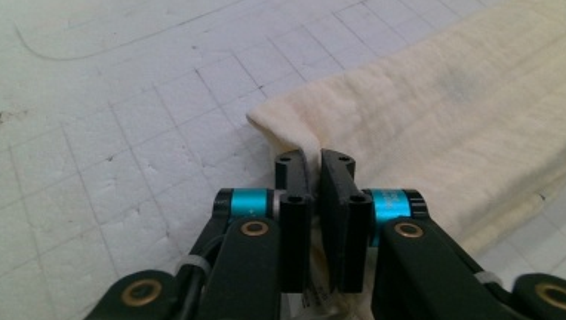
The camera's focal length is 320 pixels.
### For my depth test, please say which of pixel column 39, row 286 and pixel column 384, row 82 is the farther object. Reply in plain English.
Comparing pixel column 384, row 82 and pixel column 39, row 286, the more distant object is pixel column 384, row 82.

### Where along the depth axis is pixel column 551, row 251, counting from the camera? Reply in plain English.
Relative to the camera, pixel column 551, row 251 sits at a depth of 11.4 cm.

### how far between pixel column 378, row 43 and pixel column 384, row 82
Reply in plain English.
The direct distance between pixel column 378, row 43 and pixel column 384, row 82 works out to 3.7 cm.

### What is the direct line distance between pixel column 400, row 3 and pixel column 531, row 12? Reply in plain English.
Going straight from pixel column 400, row 3 to pixel column 531, row 12 covers 7.3 cm.

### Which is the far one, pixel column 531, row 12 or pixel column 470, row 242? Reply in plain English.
Checking pixel column 531, row 12 against pixel column 470, row 242, the farther from the camera turns out to be pixel column 531, row 12.

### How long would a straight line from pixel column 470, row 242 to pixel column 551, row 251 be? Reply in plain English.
Taking depth into account, pixel column 470, row 242 and pixel column 551, row 251 are 4.3 cm apart.

